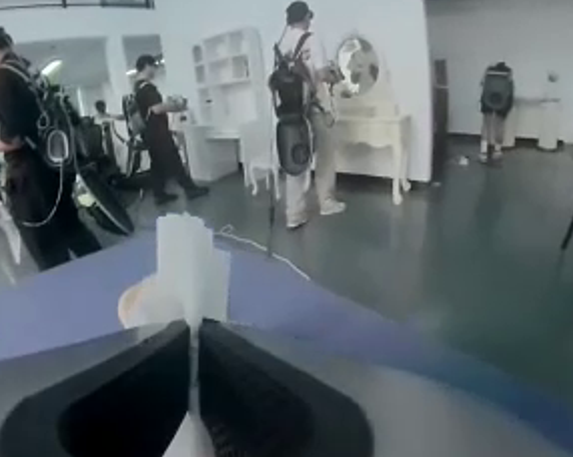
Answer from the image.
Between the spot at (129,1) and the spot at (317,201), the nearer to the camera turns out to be the spot at (317,201).
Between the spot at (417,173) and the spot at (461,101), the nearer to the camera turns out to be the spot at (417,173).
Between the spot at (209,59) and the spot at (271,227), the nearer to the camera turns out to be the spot at (271,227).
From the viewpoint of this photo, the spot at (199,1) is 3.19 meters away.
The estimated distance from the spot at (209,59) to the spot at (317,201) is 2.31 meters.
